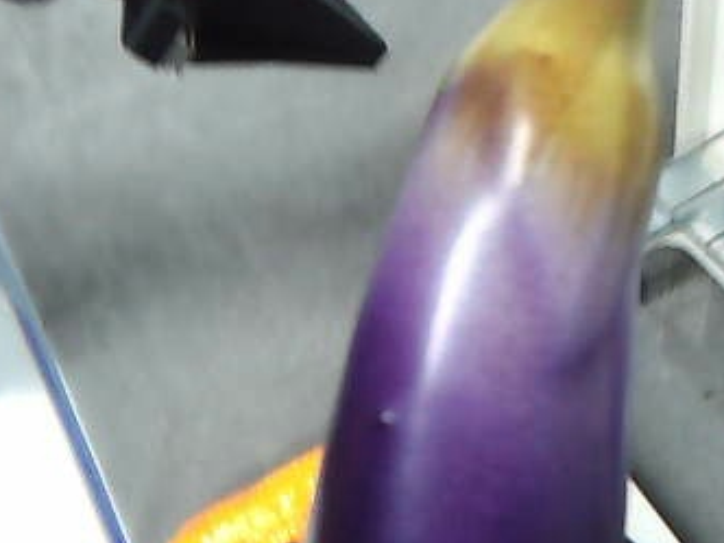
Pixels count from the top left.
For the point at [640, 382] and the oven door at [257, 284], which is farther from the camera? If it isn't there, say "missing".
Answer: missing
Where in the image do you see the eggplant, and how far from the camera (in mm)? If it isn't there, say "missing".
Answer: [485, 448], 84 millimeters
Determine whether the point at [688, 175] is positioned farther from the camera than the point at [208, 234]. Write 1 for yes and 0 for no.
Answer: 0
